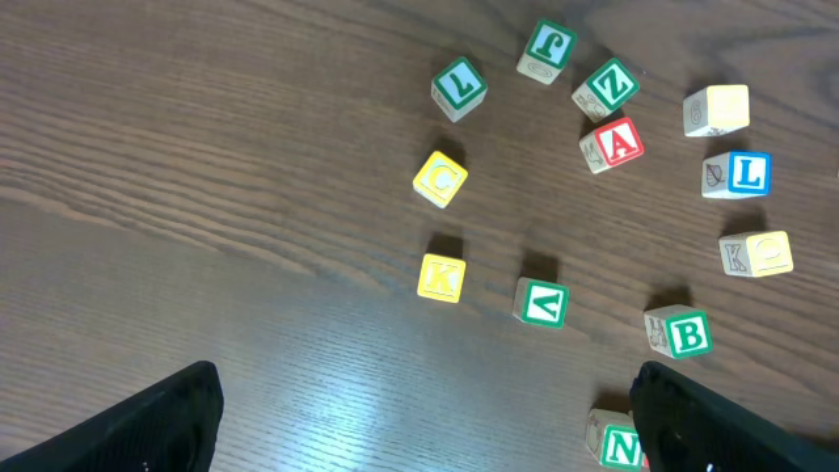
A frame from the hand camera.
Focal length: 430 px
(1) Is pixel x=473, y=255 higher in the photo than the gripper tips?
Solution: Yes.
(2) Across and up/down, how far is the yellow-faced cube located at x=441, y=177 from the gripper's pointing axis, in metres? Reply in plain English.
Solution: You'd move 0.013 m to the right and 0.024 m down.
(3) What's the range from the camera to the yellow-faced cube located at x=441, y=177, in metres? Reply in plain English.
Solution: About 0.304 m from the camera.
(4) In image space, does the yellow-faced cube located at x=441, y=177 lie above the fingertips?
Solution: Yes.
